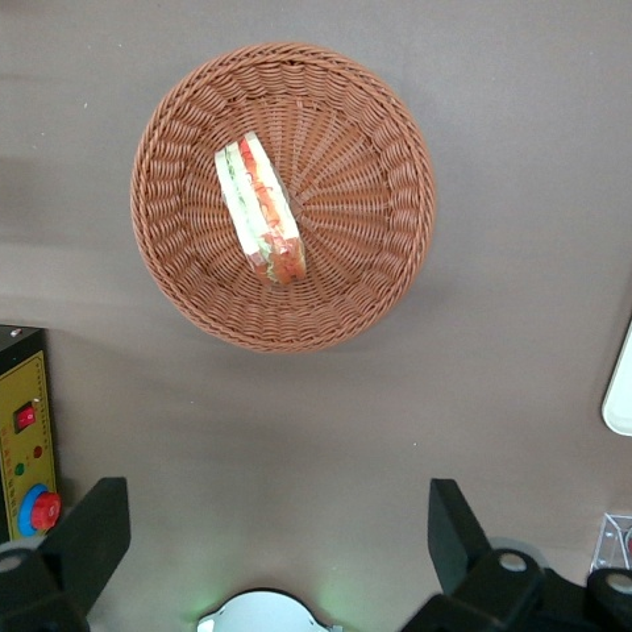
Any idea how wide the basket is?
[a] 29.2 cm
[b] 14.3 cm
a
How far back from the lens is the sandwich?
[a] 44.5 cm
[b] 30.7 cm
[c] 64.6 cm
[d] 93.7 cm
a
